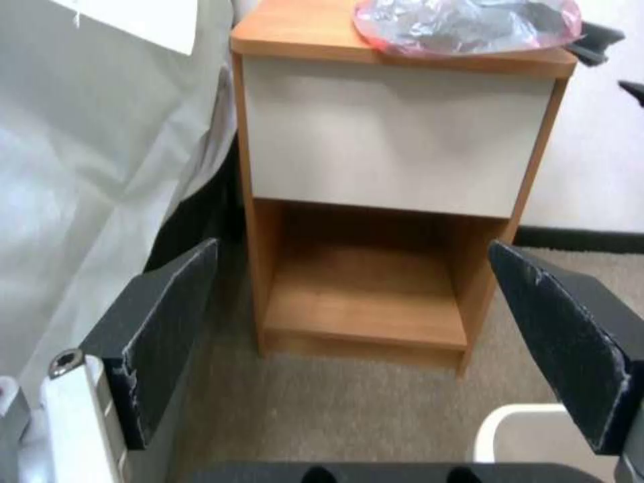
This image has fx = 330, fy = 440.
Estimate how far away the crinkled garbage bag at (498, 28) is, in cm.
34.2
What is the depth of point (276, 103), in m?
0.403
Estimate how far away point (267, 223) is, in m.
0.578
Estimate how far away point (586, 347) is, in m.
0.078
